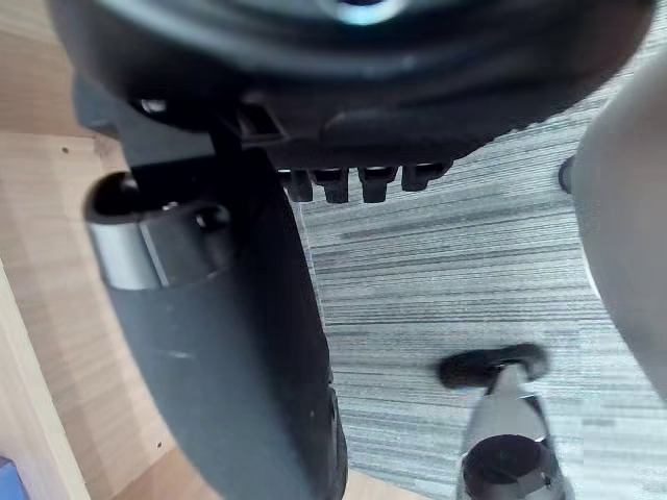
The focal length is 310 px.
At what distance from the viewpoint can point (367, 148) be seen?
2.73 inches

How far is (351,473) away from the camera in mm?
694

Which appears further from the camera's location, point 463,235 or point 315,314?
point 463,235

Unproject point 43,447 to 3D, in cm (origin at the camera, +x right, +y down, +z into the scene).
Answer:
(-30.2, 19.7, 31.1)

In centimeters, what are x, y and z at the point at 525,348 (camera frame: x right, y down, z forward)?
(32.7, 16.6, 55.6)

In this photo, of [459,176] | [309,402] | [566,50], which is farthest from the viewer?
[459,176]

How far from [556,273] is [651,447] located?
0.344 m

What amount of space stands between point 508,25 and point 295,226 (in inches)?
2.03

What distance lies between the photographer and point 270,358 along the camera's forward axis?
0.063m

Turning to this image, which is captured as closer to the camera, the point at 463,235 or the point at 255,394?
the point at 255,394

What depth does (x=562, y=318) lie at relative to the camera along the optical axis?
524 mm

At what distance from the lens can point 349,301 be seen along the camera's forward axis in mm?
669

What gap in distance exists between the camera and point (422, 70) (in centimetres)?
4.6

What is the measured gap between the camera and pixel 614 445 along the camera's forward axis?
1.761ft

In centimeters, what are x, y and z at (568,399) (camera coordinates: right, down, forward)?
(39.8, 25.4, 54.8)

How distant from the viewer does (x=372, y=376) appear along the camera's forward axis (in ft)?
2.249

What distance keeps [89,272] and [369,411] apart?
0.638 meters

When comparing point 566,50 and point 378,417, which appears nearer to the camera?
point 566,50

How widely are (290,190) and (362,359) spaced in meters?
0.628

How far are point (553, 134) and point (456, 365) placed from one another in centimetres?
42.7

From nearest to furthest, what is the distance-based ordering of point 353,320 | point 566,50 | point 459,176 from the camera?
point 566,50 → point 459,176 → point 353,320

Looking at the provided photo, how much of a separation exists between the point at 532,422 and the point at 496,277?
9.56 inches

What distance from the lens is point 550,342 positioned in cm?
53.9
